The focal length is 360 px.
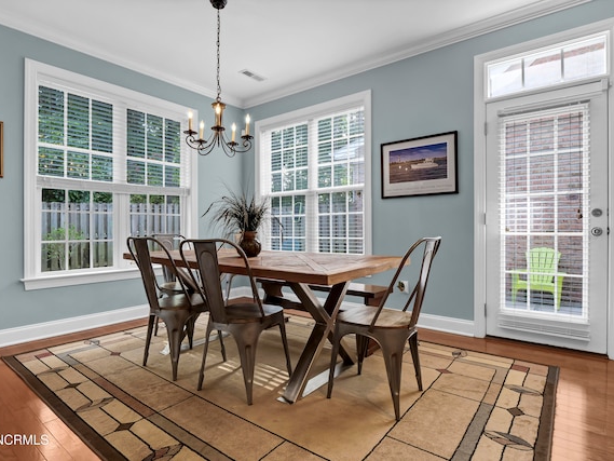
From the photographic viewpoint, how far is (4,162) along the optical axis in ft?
9.66

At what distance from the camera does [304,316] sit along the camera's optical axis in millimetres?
4020

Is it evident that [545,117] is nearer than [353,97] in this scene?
Yes

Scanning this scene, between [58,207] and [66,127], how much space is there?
0.77 metres

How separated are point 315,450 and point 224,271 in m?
1.05

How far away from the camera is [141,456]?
1524mm

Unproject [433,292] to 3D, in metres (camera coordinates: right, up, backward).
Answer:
(1.23, -0.60, -3.52)

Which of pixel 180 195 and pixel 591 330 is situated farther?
pixel 180 195

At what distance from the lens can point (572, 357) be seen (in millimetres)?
2767

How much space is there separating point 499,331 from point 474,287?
1.40 feet

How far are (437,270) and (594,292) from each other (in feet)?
3.84

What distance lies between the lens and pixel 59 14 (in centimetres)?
295

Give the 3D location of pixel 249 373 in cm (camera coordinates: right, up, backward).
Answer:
(-32, -80, -199)

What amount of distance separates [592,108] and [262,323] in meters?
2.95

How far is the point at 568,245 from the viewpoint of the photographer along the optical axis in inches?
115

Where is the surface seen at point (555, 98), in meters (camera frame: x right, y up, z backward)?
(1.99, 1.05, -2.92)

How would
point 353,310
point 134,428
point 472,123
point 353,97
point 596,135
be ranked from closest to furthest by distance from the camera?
point 134,428
point 353,310
point 596,135
point 472,123
point 353,97

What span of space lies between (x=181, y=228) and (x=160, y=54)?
1948mm

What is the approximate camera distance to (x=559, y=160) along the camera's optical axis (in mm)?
2946

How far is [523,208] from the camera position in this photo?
10.2ft

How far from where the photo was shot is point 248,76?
14.0ft

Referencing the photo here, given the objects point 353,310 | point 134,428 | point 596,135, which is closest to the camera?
point 134,428

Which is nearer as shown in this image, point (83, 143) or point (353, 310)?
point (353, 310)
